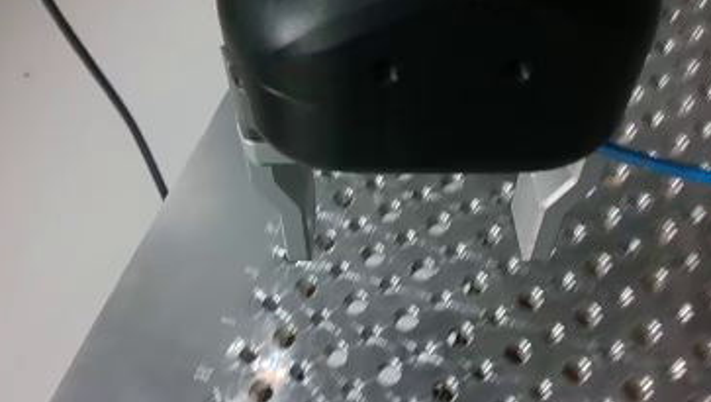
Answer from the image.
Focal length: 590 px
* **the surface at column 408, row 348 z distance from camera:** 21.1 cm
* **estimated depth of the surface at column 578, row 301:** 21.2 cm
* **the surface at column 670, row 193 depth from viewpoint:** 22.7 cm
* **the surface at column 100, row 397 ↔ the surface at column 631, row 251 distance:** 20.1 cm
